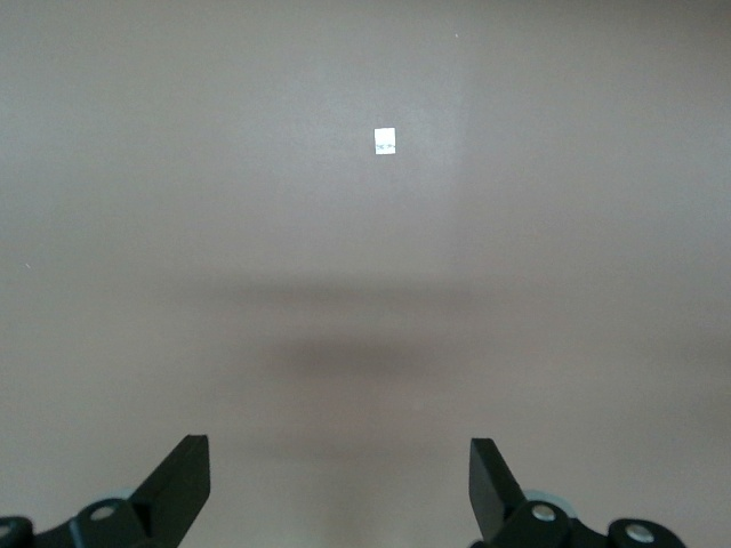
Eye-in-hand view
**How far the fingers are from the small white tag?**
43.3 centimetres

